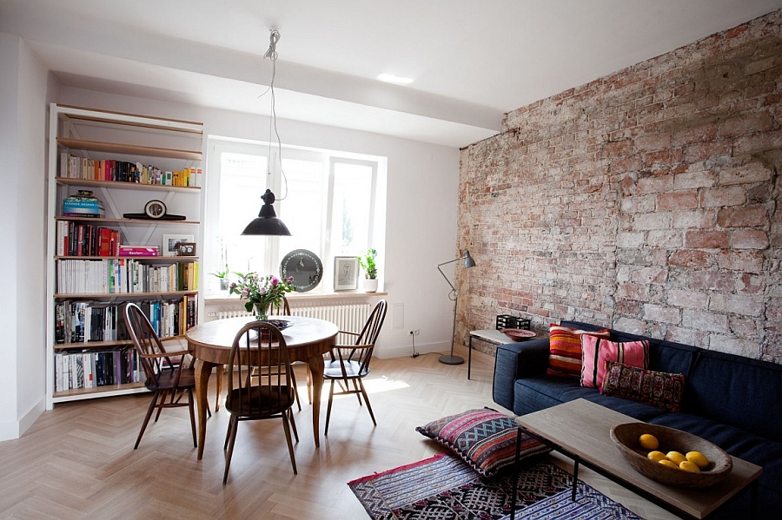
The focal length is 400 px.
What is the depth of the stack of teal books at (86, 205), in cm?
334.2
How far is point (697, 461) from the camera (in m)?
1.598
